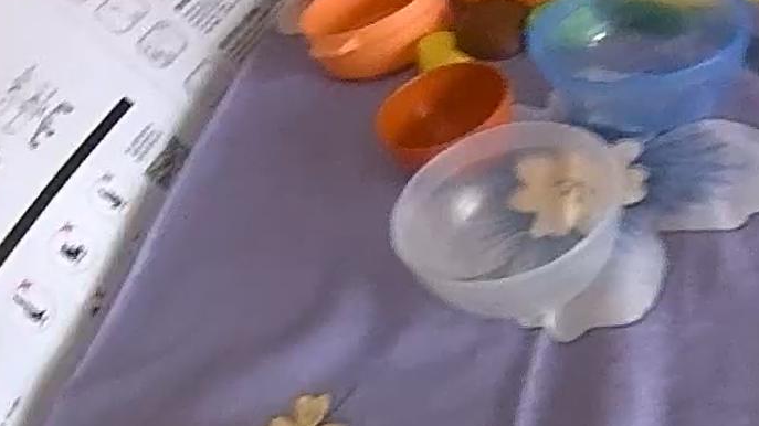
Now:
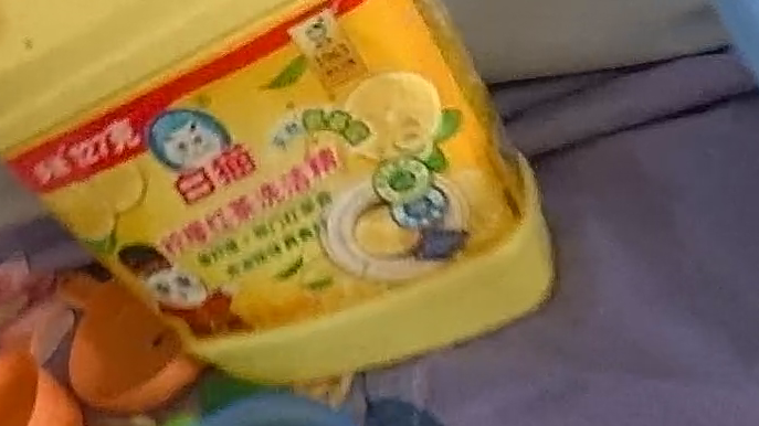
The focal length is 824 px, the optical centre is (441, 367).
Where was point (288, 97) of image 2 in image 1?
out of view
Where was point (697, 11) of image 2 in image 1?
out of view
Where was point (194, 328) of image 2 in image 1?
out of view
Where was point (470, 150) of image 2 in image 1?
out of view
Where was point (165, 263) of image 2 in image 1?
out of view
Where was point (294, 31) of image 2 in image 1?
out of view
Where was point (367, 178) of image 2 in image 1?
out of view
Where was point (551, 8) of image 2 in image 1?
out of view
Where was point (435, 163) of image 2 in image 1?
out of view
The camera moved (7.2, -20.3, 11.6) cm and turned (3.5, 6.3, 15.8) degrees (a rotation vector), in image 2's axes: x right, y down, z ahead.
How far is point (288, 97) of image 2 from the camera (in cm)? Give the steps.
Same point in image 1: out of view, so can't triangulate
Estimated depth ≈ 21.3 cm
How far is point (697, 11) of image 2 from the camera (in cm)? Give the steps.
Same point in image 1: out of view, so can't triangulate
Estimated depth ≈ 30.1 cm
